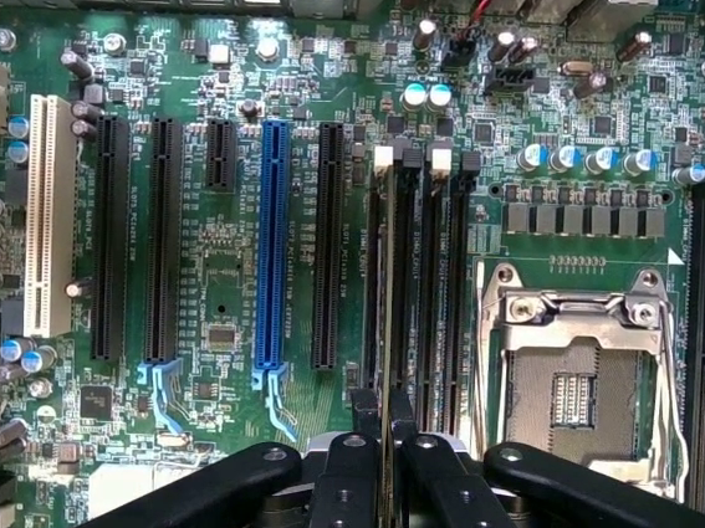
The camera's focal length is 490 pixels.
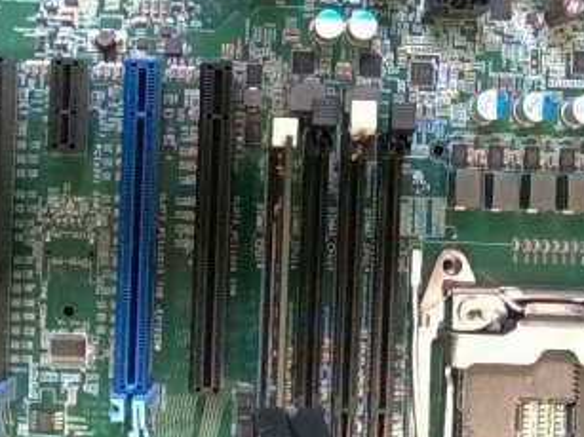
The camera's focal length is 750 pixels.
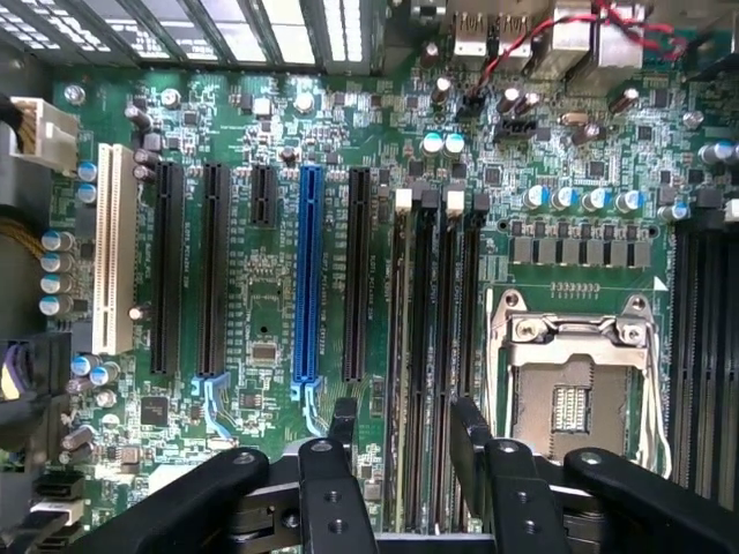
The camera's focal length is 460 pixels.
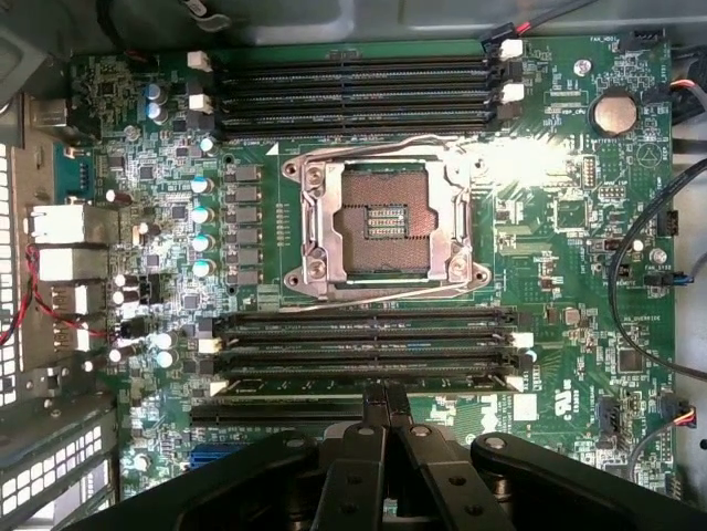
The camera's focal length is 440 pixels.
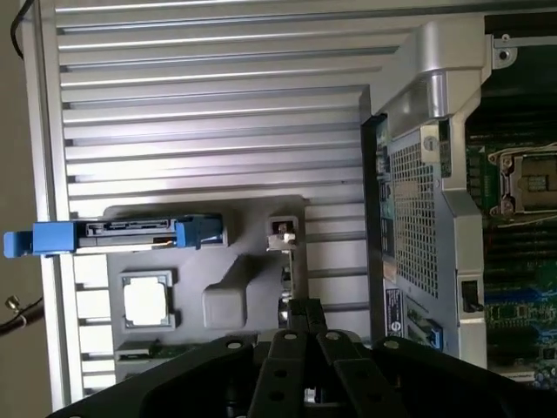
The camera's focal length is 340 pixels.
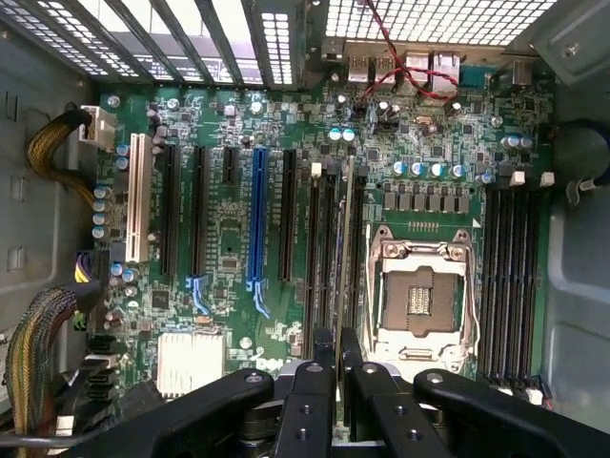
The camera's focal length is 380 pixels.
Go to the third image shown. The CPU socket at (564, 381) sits 195 millimeters from the camera.
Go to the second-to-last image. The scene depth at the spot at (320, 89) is 368 millimeters.
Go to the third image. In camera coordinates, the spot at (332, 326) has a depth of 197 millimeters.
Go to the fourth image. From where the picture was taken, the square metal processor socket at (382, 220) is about 215 millimeters away.
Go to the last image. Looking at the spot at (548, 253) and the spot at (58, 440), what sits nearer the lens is the spot at (58, 440).
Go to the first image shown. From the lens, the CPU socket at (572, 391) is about 186 millimeters away.
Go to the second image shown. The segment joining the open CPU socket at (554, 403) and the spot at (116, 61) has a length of 156 millimeters.
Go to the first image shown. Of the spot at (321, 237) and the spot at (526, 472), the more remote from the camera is the spot at (321, 237).
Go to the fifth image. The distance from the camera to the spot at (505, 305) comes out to 358 millimeters.
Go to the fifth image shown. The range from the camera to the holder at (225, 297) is 229 millimeters.
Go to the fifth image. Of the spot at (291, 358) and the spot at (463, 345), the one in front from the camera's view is the spot at (291, 358).
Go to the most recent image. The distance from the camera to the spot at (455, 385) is 100 millimeters.
